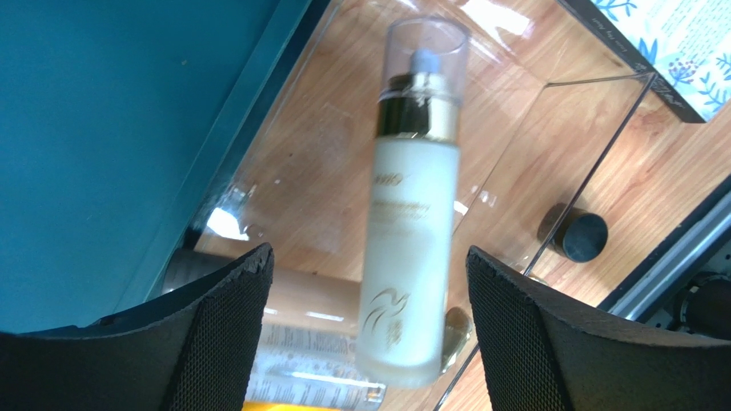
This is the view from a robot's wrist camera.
Camera distance of the box located at <669, 35>, in cm?

around 30.1 centimeters

What side-to-side motion aligns the claw with the box located at <669, 35>, in cm?

24.3 centimeters to the right

